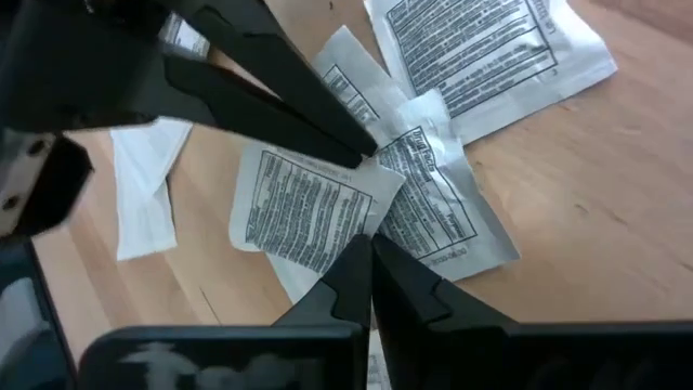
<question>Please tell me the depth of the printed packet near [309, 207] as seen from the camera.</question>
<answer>That's 125 mm.</answer>
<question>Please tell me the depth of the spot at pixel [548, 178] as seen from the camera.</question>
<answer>That's 85 mm.</answer>
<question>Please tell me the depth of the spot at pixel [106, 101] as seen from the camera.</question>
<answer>That's 78 mm.</answer>
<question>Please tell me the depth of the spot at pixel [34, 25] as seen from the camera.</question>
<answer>That's 67 mm.</answer>
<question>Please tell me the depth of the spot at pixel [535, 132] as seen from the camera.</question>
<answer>That's 86 mm.</answer>
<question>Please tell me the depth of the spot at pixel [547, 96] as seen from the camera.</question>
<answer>That's 84 mm.</answer>
